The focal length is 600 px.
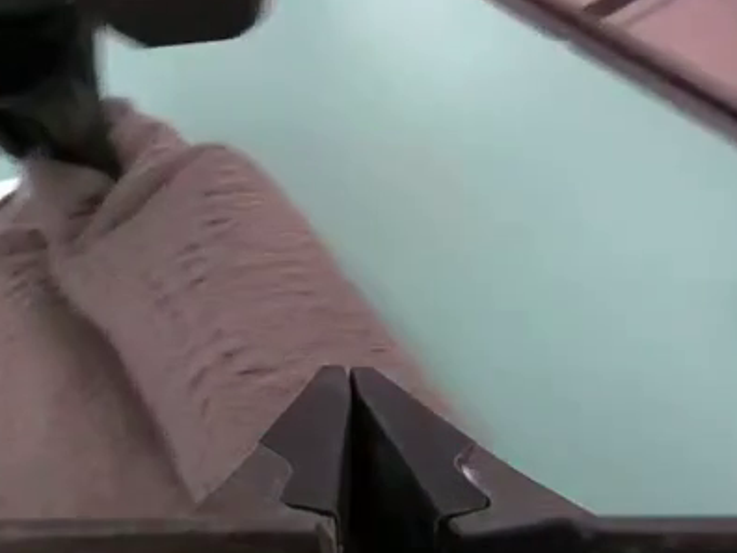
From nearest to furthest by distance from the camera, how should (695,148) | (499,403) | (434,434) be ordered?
(434,434), (499,403), (695,148)

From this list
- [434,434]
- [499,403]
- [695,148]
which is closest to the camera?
[434,434]

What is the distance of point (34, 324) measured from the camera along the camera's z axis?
0.211m

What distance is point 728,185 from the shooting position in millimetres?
206

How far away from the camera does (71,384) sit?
19.4 cm

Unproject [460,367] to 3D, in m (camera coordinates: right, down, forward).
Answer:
(0.026, 0.027, 0.182)

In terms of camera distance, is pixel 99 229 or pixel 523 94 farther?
pixel 523 94

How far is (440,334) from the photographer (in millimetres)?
189

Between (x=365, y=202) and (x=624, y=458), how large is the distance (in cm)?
11.8

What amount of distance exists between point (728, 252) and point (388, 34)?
6.65 inches

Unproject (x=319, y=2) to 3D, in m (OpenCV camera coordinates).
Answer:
(-0.026, -0.139, 0.308)

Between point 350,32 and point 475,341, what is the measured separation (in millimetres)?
174

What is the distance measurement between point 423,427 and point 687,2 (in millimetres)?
1684

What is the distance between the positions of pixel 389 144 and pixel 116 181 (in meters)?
0.105

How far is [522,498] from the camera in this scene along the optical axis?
0.063 metres

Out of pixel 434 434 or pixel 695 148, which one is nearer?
pixel 434 434

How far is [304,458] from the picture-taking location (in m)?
0.070

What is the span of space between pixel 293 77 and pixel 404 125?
0.213ft

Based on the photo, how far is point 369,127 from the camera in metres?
0.247

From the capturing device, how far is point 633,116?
0.753 ft

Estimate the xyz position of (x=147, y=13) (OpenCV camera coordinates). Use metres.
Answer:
(-0.043, -0.051, 0.112)

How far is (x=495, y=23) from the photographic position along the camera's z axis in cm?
27.4

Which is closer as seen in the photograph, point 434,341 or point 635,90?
point 434,341
